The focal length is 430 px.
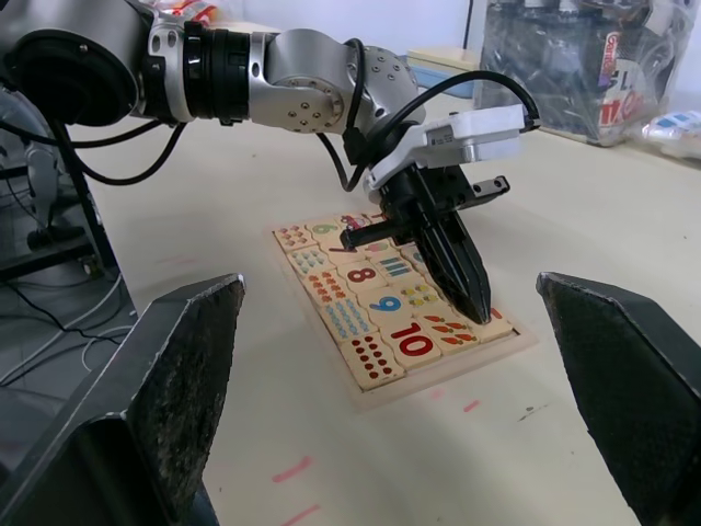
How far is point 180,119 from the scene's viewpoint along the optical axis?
0.29 m

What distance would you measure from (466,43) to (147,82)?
3.152 feet

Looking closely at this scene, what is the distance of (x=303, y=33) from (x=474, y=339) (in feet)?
0.74

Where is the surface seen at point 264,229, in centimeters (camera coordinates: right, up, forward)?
(-7.7, 2.9, 38.0)

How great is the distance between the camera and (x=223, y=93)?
0.28 metres

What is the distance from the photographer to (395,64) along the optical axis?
11.70 inches

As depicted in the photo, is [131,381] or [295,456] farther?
[295,456]

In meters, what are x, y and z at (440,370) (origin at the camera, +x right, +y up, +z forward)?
(0.053, -0.064, 0.251)

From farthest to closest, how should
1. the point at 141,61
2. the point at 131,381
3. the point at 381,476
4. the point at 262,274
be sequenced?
the point at 262,274
the point at 141,61
the point at 381,476
the point at 131,381

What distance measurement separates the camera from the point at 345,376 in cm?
24.8

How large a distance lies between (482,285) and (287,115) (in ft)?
0.56

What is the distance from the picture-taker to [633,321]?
0.07 meters

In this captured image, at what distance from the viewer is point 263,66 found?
0.901ft

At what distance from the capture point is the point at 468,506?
0.19 m

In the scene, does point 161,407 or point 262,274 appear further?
point 262,274

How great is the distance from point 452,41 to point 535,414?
1069mm

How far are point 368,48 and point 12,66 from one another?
0.21 metres

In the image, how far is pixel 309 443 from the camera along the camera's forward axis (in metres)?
0.21

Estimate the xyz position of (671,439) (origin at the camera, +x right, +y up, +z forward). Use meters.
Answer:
(0.047, -0.026, 0.061)

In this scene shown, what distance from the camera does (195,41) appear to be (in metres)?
0.27

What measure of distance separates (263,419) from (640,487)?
7.40 inches

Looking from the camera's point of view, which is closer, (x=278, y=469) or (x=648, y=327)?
(x=648, y=327)

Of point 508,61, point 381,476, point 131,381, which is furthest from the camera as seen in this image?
point 508,61
